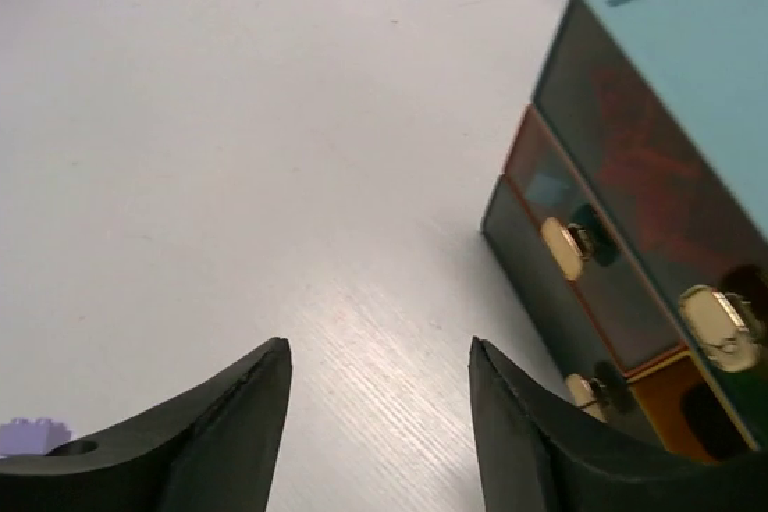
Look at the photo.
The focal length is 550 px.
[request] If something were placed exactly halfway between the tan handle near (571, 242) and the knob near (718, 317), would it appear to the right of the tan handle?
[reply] yes
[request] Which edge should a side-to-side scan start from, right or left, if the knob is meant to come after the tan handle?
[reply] left
